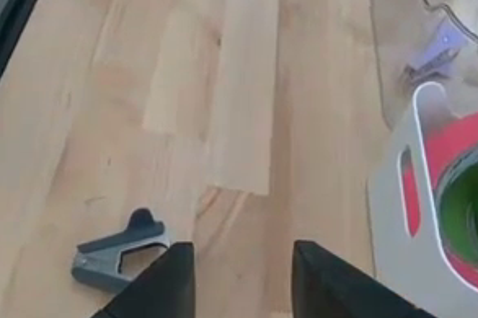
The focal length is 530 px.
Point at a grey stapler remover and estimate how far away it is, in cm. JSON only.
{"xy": [118, 250], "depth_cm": 29.7}
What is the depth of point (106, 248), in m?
0.298
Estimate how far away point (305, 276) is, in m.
0.093
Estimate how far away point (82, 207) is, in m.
0.327
